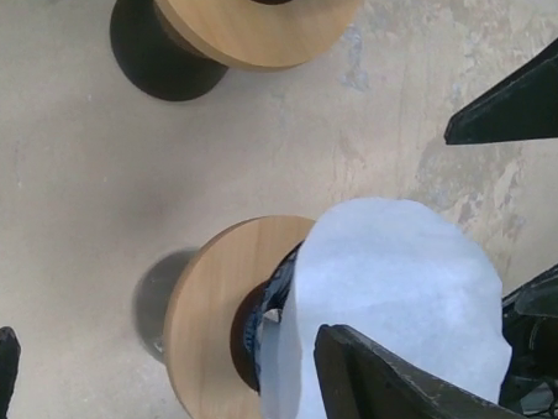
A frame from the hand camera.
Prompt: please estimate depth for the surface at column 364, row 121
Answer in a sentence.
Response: Looking through the camera, the surface at column 364, row 121 is about 47.2 centimetres away.

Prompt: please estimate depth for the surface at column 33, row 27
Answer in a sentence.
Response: Looking through the camera, the surface at column 33, row 27 is about 34.0 centimetres away.

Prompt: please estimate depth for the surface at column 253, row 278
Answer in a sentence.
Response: Looking through the camera, the surface at column 253, row 278 is about 25.5 centimetres away.

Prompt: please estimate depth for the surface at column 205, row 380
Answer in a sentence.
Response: Looking through the camera, the surface at column 205, row 380 is about 24.1 centimetres away.

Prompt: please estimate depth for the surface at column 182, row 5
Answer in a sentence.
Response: Looking through the camera, the surface at column 182, row 5 is about 24.2 centimetres away.

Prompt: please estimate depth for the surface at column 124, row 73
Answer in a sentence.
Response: Looking through the camera, the surface at column 124, row 73 is about 36.9 centimetres away.

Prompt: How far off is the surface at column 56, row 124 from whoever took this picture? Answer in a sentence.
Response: The image puts the surface at column 56, row 124 at a depth of 34.4 centimetres.

